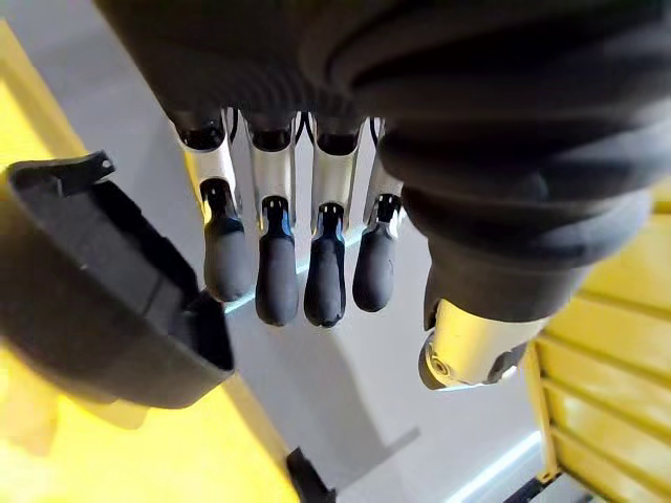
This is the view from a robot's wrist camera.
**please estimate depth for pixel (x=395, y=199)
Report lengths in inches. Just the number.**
6

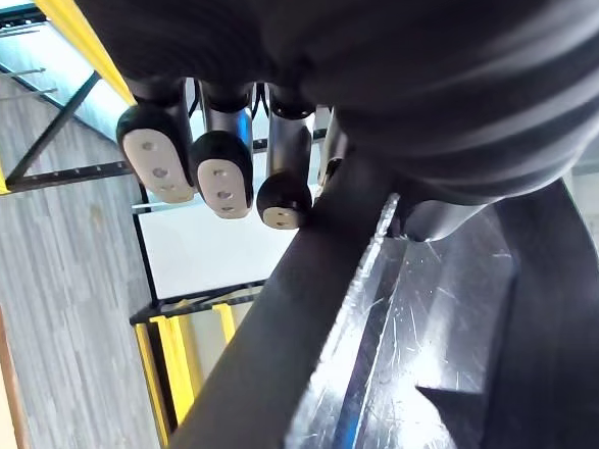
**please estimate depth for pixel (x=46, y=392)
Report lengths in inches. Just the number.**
42

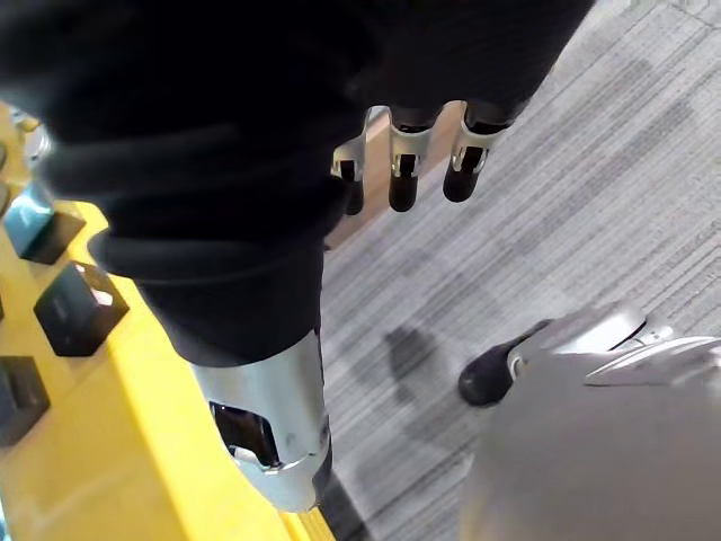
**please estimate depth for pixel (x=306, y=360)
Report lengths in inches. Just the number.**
3

